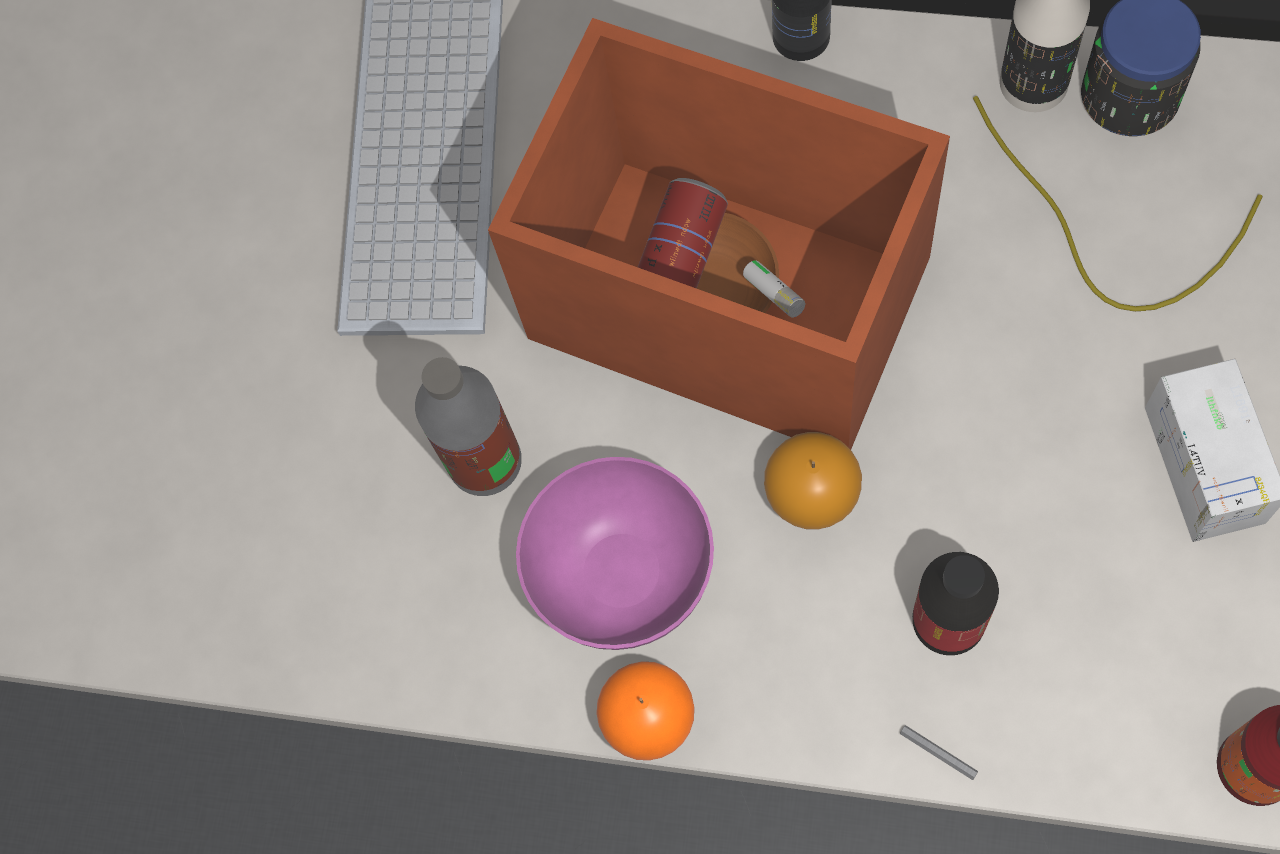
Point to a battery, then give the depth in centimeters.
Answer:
(774, 289), 152.3 centimeters

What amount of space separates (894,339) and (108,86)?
2.565ft

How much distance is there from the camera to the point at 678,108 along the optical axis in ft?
4.887

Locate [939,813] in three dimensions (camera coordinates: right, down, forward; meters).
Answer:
(0.334, 0.431, 2.010)

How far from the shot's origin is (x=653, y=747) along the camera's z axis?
140.2 centimetres

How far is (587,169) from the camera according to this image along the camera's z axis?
152.8cm

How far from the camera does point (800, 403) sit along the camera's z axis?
144.9 cm

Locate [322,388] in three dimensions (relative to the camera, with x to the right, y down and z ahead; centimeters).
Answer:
(-28.0, -3.4, 158.7)

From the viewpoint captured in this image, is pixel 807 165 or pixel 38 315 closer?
pixel 807 165

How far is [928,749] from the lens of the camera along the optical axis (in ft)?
4.701

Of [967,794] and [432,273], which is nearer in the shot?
[967,794]

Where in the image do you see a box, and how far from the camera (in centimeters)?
(1214,450), 142.5 centimeters

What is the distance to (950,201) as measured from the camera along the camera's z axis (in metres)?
1.598

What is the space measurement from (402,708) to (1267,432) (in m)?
0.755

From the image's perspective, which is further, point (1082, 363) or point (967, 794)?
point (1082, 363)

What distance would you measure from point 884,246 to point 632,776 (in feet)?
2.522

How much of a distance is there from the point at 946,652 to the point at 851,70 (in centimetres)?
54.8

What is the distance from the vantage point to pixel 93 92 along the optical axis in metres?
1.708

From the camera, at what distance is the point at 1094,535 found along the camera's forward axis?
58.51 inches
